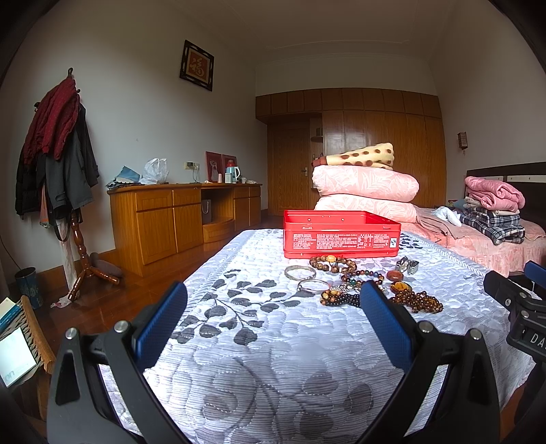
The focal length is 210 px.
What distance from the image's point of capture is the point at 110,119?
4.172 ft

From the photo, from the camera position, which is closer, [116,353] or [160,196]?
[116,353]

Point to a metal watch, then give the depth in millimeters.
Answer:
(411, 266), 295 millimeters

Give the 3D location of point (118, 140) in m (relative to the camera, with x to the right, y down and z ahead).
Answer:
(-1.429, -0.768, 1.414)

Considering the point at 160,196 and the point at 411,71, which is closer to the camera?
the point at 160,196

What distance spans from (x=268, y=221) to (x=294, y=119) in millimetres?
2139

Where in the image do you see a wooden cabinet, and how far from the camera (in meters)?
[177, 219], 1.699 meters

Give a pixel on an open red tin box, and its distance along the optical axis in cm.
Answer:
(341,236), 38.3 cm

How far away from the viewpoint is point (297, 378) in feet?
0.40

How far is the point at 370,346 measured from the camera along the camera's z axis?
0.15 metres

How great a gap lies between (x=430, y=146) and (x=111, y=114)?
448.0 cm

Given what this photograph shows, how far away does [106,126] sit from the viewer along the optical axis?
1.25 metres

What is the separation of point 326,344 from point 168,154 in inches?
94.85

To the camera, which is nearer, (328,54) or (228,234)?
(228,234)

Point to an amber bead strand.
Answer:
[418,301]

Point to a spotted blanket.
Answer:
(367, 156)

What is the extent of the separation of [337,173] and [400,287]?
1.01 metres

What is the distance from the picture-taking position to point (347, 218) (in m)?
0.60

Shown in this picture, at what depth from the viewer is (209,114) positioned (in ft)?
8.54

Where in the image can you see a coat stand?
(78, 244)

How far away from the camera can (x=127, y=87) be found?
1.33 m

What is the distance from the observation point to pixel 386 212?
3.564ft

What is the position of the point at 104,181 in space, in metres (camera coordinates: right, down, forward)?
(-1.474, -0.373, 1.353)
